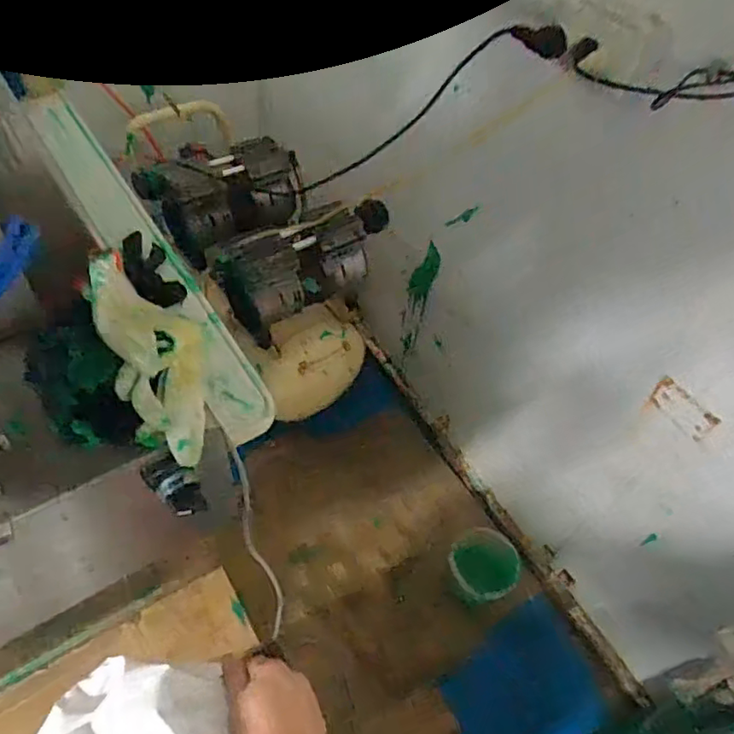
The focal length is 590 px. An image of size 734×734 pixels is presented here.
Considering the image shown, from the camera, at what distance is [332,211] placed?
1.025 m

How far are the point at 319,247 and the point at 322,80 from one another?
2.697ft

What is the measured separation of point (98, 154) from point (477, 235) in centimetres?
62.3

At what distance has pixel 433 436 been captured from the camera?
1381mm

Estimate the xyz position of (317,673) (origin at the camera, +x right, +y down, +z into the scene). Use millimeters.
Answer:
(-97, 594, 1137)

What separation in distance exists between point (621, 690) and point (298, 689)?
36.29 inches

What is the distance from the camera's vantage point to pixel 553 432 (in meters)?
1.108

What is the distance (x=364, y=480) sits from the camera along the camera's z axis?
132.2cm

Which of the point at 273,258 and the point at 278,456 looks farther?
the point at 278,456

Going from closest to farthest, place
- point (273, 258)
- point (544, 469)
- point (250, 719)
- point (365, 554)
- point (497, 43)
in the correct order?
1. point (250, 719)
2. point (497, 43)
3. point (273, 258)
4. point (544, 469)
5. point (365, 554)

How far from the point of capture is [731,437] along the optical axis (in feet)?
2.422

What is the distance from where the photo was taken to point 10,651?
794mm

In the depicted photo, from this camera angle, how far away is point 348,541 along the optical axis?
4.231ft

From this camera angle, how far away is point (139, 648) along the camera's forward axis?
927mm

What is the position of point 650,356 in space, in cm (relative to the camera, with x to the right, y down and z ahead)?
(39.7, -1.5, 82.2)

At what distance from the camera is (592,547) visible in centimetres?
109.2

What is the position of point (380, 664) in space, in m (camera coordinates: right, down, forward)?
(0.025, 0.558, 1.101)

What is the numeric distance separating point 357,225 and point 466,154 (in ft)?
0.762

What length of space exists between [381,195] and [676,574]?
838 millimetres

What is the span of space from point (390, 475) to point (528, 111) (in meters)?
0.804

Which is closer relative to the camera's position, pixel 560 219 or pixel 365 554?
pixel 560 219

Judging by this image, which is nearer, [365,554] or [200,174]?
[200,174]

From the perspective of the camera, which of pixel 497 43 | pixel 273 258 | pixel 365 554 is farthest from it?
pixel 365 554
